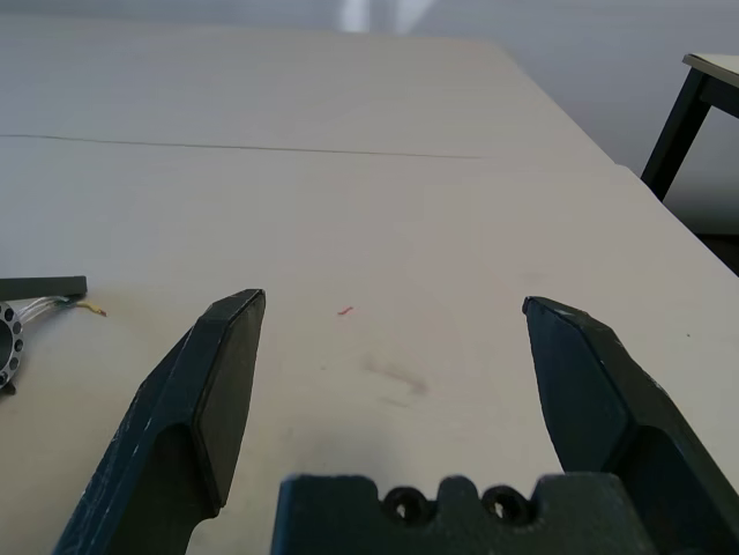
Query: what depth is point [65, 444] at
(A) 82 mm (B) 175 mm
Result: B
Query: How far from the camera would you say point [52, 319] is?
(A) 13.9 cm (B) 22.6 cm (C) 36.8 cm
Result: B
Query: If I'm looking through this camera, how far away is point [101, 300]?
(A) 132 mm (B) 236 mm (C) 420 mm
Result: B
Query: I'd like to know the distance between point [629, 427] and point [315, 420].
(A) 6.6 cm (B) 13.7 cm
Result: B
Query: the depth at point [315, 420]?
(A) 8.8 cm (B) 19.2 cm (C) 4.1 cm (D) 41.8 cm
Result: B
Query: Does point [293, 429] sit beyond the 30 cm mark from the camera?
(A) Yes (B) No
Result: B
